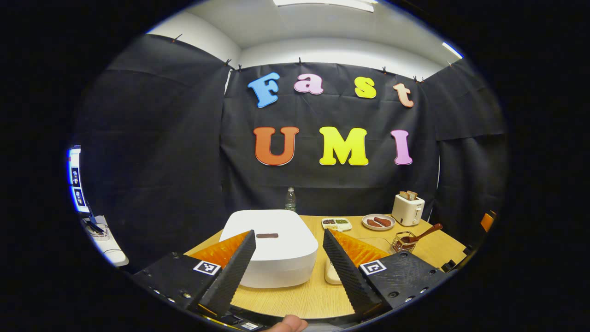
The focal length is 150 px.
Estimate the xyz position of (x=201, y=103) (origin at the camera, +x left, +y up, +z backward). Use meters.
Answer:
(0.626, 0.493, -0.748)

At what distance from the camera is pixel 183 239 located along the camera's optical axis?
24.54 inches

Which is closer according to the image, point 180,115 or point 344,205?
point 180,115

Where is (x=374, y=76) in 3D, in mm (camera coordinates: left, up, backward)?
(-685, 905, -881)

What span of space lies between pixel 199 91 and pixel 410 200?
151.3 centimetres

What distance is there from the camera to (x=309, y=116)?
95.6cm

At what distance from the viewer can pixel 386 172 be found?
90.1 centimetres

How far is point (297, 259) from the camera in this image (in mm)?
218

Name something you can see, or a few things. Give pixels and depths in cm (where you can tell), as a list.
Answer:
- wooden spoon (421, 234)
- divided tray (336, 223): 70.1 cm
- wire chopstick holder (402, 245)
- dark button (267, 235)
- toaster (408, 208): 56.4 cm
- white rice cooker (269, 257): 21.5 cm

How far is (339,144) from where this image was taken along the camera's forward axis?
948 millimetres

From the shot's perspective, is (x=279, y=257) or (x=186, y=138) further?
(x=186, y=138)

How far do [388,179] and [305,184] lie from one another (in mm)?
604

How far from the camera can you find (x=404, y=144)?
2.829ft

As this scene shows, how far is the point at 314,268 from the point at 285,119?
0.970 metres

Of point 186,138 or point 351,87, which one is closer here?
point 186,138

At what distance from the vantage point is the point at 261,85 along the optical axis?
962 mm

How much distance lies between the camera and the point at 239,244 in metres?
0.105

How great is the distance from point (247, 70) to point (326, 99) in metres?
0.752
